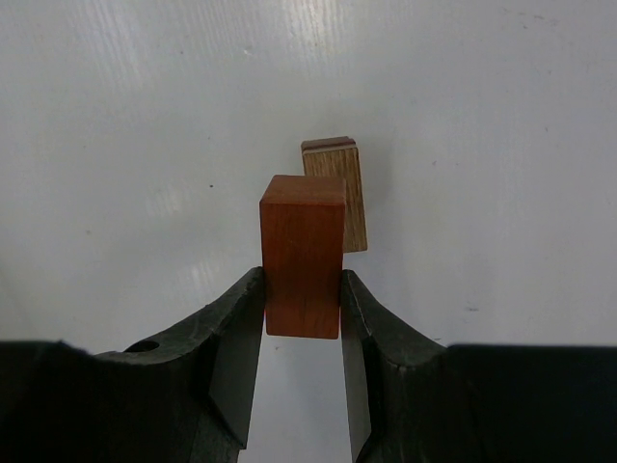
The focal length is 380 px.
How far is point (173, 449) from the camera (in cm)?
6.4
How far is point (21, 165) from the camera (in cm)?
25.1
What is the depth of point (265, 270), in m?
0.145
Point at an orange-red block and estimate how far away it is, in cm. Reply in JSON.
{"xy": [301, 207], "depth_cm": 13.4}
